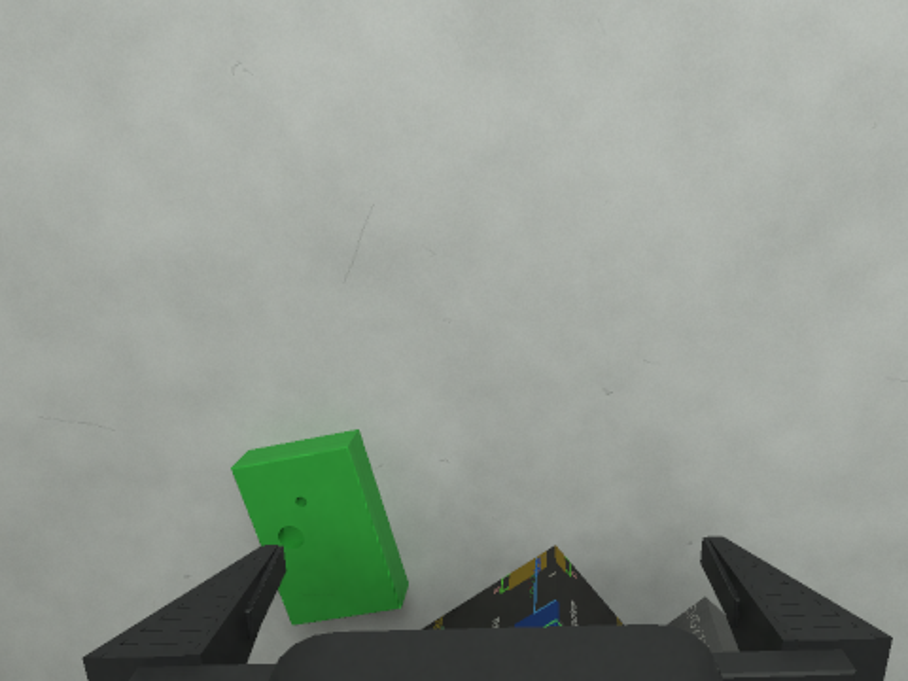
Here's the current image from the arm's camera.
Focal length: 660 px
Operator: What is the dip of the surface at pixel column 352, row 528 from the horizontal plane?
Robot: around 0°
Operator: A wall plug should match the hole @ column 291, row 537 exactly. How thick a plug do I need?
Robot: around 0.9 cm
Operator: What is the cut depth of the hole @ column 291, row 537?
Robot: around 0.4 cm
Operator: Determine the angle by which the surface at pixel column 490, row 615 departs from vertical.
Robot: around 0°
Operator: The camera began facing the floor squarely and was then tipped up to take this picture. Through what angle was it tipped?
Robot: around 19°
